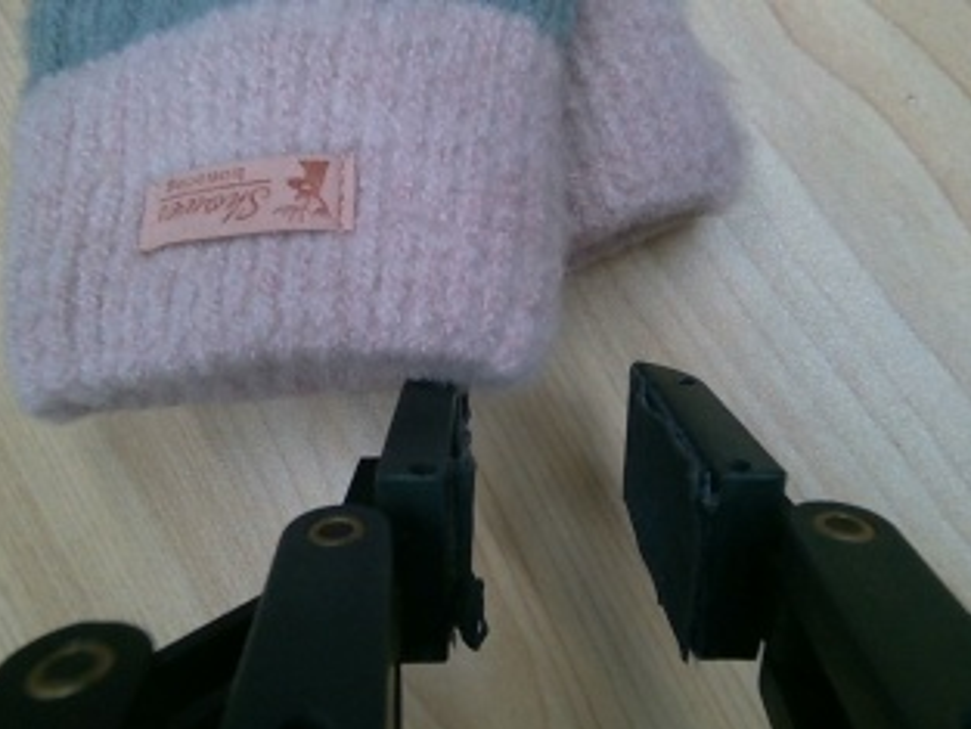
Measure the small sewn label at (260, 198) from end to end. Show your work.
Real size ≈ 2.8 cm
Edges: (146, 210), (356, 189)
Size in pixels = √((356 − 146)² + (210 − 189)²) = 211 px
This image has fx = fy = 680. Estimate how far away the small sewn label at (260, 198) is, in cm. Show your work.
Depth = focal length × real size ÷ size in pixels = 680 × 2.8 ÷ 211 = 9.0 cm
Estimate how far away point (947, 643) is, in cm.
5.2
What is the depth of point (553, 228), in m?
0.092
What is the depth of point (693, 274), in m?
0.119
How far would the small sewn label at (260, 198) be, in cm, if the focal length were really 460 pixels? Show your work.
Depth = focal length × real size ÷ size in pixels = 460 × 2.8 ÷ 211 = 6.1 cm
